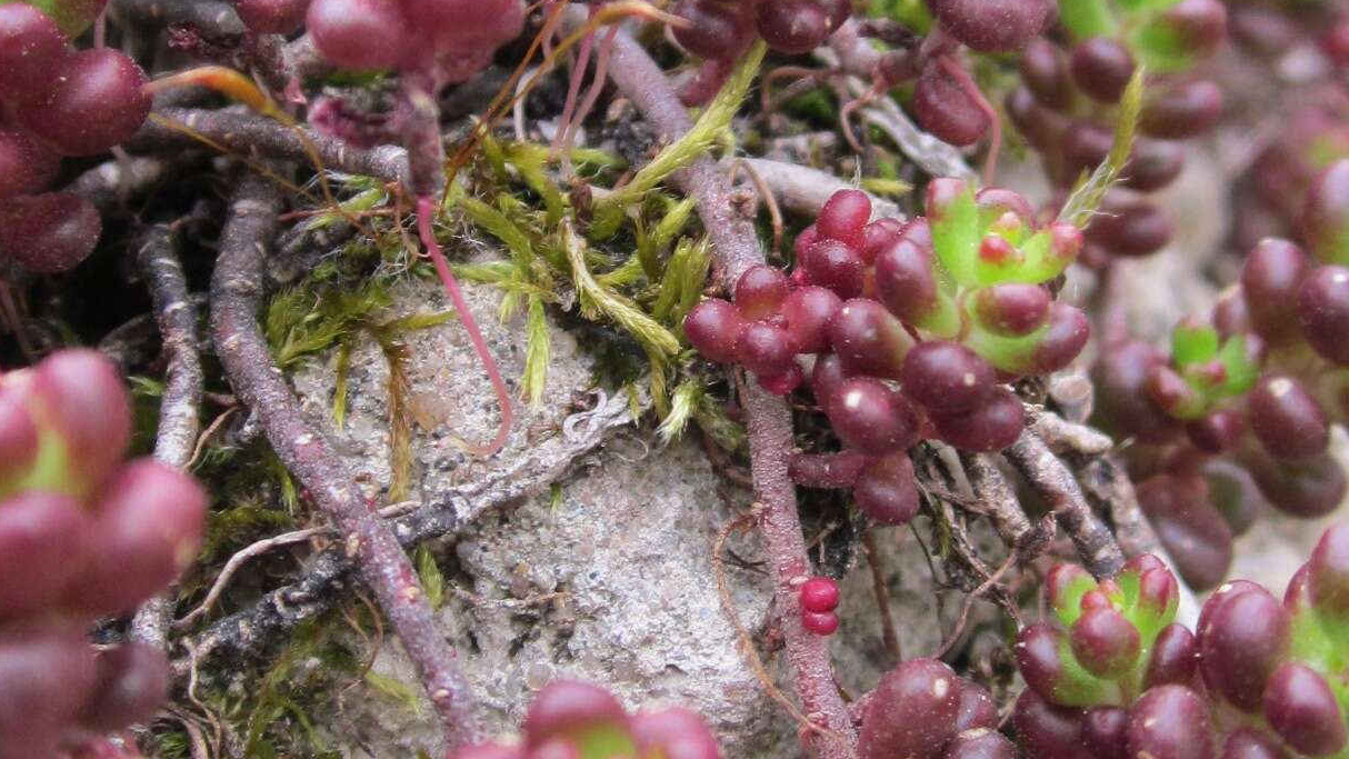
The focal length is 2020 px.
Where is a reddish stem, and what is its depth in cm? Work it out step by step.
Pixel: (322, 460)
Edges: (228, 216), (467, 738)
Span in pixels = √((467 - 228)² + (738 - 216)²) = 574 px
True span ≈ 2.4 cm
Distance = focal length · true span / span in pixels = 2020 · 2.4 / 574 = 8.4 cm
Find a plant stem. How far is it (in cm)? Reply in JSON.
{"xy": [761, 435], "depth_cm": 8.8}
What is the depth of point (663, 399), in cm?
9.1
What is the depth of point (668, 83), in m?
0.099
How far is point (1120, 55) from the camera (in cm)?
10.5
